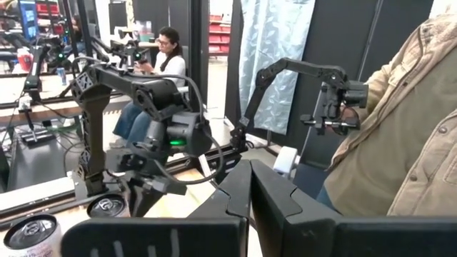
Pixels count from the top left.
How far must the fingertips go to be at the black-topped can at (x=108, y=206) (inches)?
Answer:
Roughly 12.3 in
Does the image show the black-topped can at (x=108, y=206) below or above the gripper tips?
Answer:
Below
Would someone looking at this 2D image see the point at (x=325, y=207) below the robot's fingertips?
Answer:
Yes
